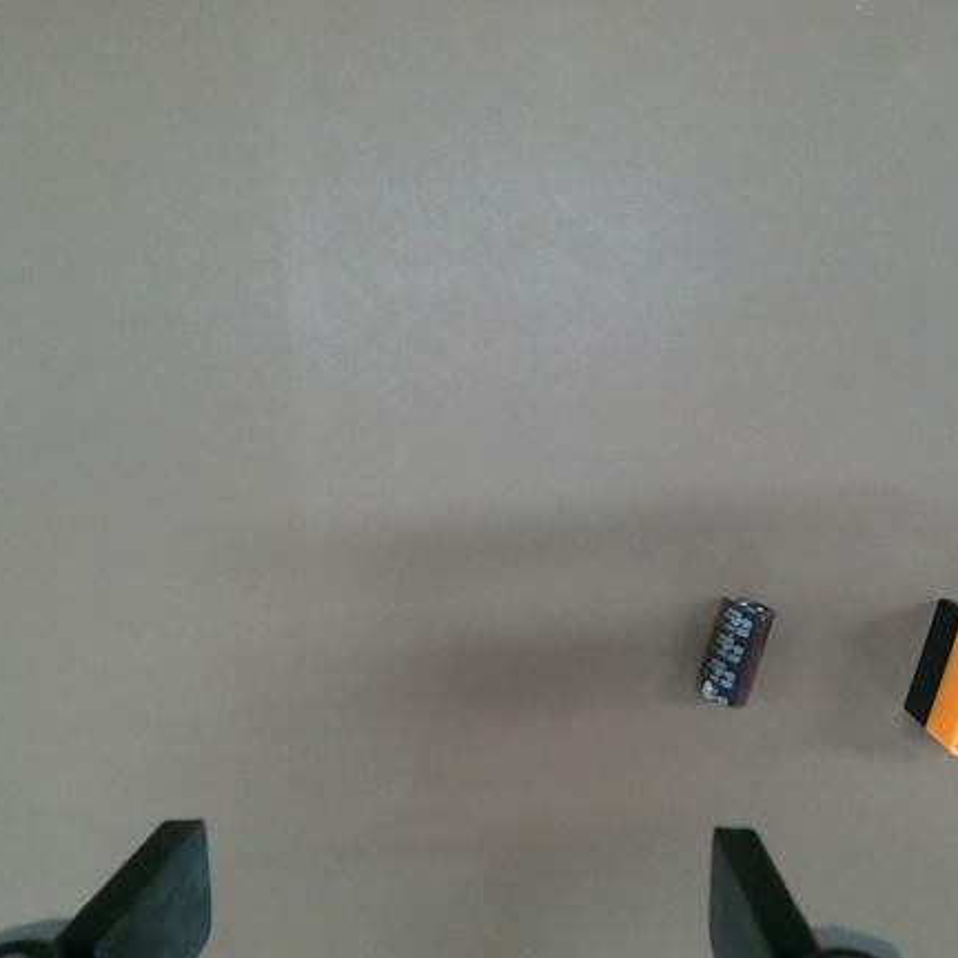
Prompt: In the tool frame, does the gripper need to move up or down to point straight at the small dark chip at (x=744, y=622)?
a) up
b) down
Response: b

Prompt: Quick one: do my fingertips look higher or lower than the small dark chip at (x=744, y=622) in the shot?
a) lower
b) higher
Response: a

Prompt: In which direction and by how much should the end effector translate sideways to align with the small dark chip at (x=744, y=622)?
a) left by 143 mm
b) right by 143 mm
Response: b

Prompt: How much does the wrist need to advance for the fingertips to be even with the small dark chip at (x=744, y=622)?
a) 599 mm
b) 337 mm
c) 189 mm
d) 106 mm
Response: b

